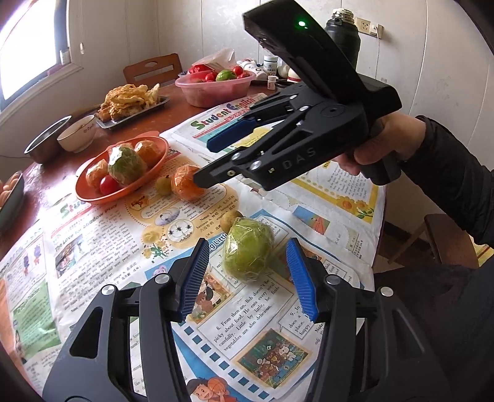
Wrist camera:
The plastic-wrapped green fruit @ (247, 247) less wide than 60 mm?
yep
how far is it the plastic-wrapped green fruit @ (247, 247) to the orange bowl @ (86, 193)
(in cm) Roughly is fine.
about 23 cm
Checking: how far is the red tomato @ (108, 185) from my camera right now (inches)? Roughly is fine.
about 8 in
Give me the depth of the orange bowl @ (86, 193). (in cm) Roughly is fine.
about 19 cm
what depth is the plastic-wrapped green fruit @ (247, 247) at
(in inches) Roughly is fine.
about 5 in
